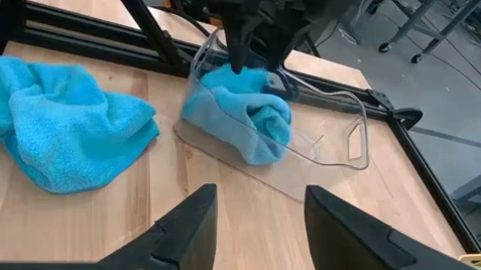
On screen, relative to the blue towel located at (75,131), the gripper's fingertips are lower.
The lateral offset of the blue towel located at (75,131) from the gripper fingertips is 164 mm left.
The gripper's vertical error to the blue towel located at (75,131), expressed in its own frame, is 47 mm down.
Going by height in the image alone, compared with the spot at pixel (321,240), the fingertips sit higher.
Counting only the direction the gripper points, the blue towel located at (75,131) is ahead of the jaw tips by 199 mm.
